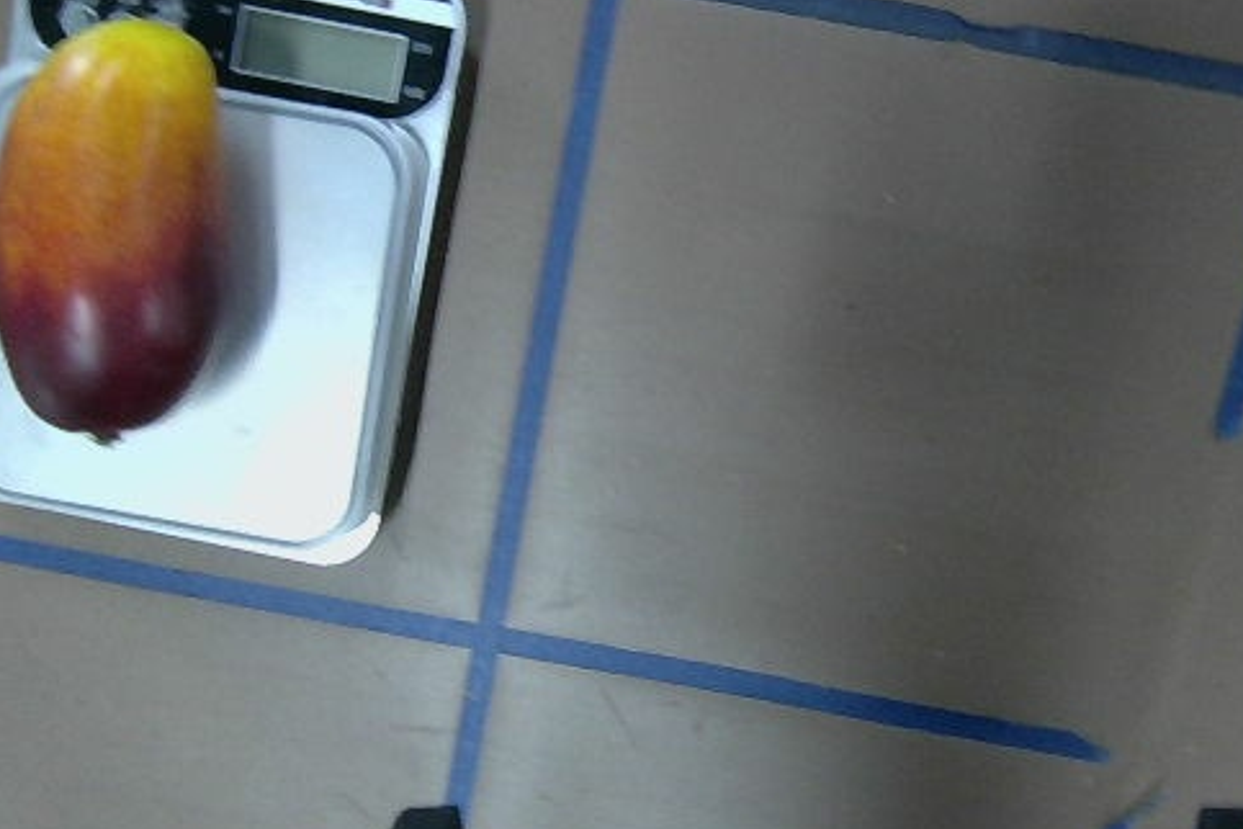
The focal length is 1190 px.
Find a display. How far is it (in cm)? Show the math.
Location: (315, 52)
Endpoints: (236, 36), (405, 72)
Span in the image = √((405 − 236)² + (72 − 36)²) = 173 px
Actual span ≈ 5.6 cm
Distance from the camera = focal length × actual span ÷ span in the image = 1190 × 5.6 ÷ 173 = 38.5 cm
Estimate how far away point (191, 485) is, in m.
0.39
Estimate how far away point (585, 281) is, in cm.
41.3
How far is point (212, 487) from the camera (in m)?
0.39
